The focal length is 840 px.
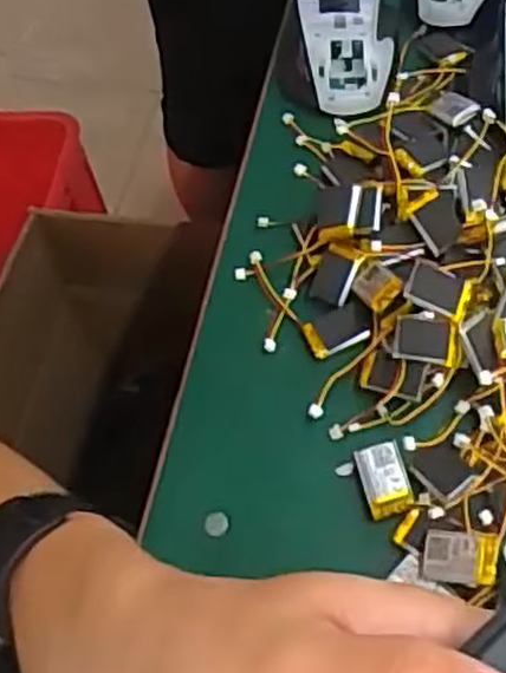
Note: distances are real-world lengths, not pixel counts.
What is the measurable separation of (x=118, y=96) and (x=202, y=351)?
128.4cm

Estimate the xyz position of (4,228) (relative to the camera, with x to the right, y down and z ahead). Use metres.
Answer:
(-0.333, -0.152, 1.171)

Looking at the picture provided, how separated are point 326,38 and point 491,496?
0.294 metres

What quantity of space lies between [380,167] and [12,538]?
0.280 metres

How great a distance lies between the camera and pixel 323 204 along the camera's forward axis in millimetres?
458

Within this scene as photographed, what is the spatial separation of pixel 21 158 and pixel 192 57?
408 millimetres

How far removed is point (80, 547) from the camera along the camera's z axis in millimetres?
299

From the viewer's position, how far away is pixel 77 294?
1.016m

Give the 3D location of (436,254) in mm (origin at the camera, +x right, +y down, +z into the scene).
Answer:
(97, -44, 431)

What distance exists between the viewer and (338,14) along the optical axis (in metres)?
0.499

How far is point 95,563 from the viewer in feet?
0.926

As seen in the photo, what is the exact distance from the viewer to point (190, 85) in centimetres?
83.9

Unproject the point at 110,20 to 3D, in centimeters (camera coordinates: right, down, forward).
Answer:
(-28.4, -63.2, 164.0)

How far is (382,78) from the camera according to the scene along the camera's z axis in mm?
499

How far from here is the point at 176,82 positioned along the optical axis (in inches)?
33.71

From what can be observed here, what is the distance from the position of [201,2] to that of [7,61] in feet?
3.573

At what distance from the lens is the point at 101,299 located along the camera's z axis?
101.9cm
